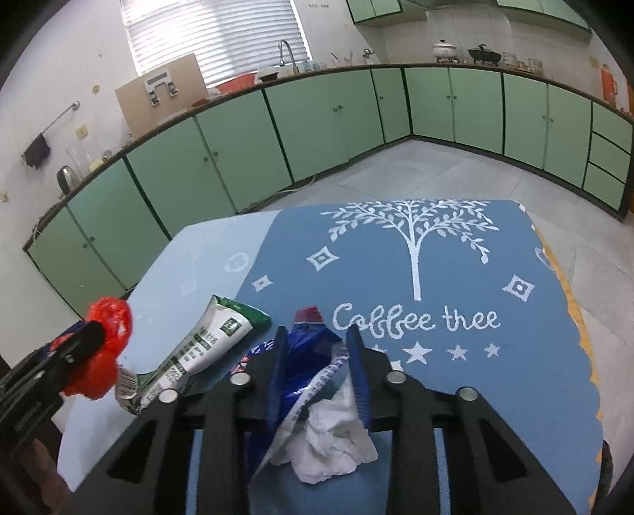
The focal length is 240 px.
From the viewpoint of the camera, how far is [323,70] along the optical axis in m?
1.232

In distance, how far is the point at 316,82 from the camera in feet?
4.128

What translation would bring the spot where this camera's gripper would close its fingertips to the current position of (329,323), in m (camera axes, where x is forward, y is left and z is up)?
(0.057, -0.008, -0.005)

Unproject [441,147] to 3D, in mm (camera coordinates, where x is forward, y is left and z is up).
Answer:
(1732, -1089, 1072)

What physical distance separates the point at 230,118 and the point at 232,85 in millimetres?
239

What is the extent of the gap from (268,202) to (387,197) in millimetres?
767

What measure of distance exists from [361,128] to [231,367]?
1.927 metres

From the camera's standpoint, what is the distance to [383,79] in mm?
1507

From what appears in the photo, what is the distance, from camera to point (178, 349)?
0.532 ft

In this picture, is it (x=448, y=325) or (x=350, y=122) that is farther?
(x=350, y=122)

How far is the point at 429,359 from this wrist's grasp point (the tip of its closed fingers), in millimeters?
79

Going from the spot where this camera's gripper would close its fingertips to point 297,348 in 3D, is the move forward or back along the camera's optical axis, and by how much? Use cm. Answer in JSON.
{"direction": "back", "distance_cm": 1.9}

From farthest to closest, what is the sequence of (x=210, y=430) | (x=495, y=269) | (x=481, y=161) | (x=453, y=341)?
(x=481, y=161) > (x=495, y=269) > (x=453, y=341) > (x=210, y=430)

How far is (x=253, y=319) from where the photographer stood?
0.608ft

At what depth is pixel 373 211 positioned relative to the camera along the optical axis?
274mm

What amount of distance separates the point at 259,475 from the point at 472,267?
0.762 feet

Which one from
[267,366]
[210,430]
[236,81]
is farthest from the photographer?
[236,81]

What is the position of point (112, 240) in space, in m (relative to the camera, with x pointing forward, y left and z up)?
(1.019, 1.172, 0.169)

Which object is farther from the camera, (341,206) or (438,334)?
(341,206)

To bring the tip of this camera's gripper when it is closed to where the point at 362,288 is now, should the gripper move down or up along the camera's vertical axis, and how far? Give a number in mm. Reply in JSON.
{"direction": "up", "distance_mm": 21}

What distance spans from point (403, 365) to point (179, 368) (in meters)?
0.160

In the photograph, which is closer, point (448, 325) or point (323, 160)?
point (448, 325)

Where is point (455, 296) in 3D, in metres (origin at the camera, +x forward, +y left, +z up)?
(0.171, -0.110, -0.021)

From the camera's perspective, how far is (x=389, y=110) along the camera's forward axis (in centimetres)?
170.5

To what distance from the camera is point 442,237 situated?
0.726 feet

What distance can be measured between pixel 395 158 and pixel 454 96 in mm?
802

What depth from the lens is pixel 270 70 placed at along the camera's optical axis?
3.710ft
